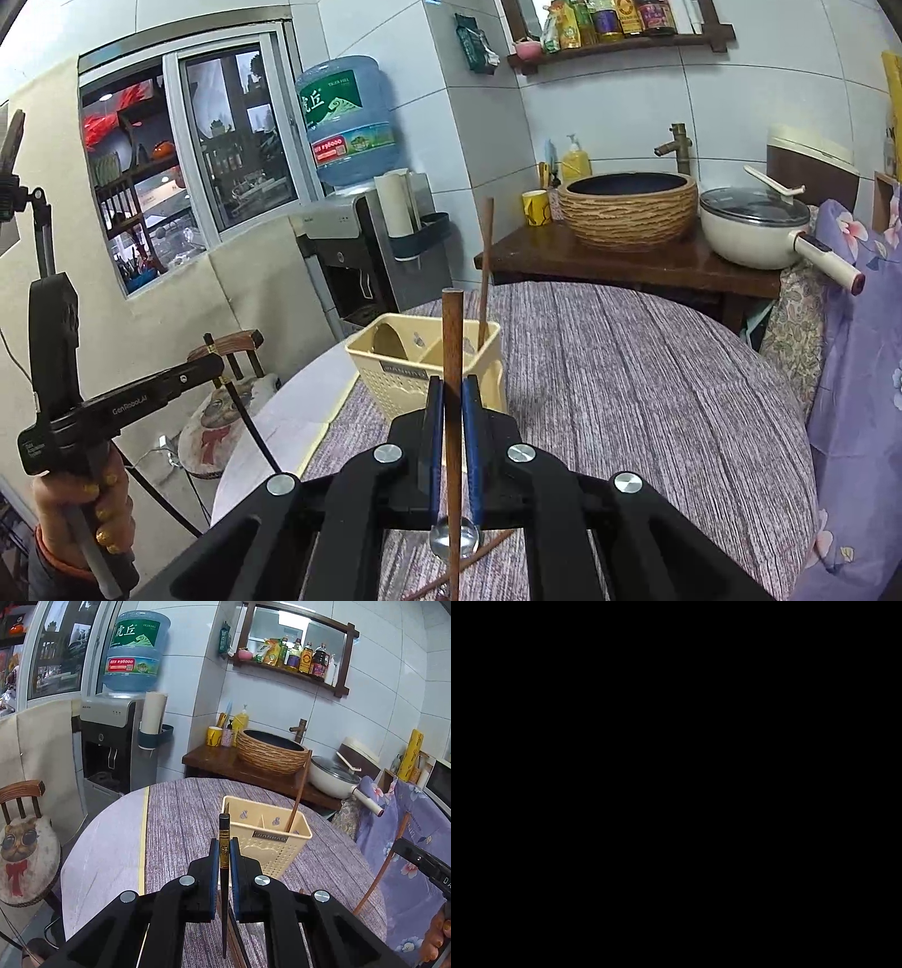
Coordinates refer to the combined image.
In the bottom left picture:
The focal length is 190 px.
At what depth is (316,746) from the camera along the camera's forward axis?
1.141 metres

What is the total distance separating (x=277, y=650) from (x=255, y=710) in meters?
0.423

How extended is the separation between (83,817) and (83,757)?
0.365 m

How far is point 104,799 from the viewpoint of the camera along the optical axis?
0.801 m

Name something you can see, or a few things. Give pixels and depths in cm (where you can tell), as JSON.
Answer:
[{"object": "cream plastic utensil caddy", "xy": [274, 845], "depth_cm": 26.8}, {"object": "cat cushion", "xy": [21, 857]}, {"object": "white pan", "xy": [333, 776], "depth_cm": 74.9}, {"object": "table", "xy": [180, 813], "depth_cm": 48.7}, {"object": "water dispenser", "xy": [115, 747]}, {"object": "woven basin", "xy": [271, 753], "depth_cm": 81.2}]

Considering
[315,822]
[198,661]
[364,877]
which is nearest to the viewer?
[364,877]

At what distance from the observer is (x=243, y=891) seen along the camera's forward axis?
7.2 centimetres

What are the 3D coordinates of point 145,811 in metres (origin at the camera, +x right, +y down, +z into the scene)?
(-0.205, 0.068, 0.460)

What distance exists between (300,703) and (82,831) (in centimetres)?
151.6

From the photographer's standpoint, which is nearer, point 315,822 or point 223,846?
point 223,846

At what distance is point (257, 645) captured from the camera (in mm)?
977

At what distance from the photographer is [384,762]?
1037 mm

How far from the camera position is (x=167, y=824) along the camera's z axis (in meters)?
0.440

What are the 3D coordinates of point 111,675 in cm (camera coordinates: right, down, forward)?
(-47.5, -46.1, 60.0)

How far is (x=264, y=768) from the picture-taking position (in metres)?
0.862

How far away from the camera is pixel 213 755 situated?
3.131 ft

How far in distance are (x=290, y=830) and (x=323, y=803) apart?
23.14 inches

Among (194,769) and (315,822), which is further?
(194,769)
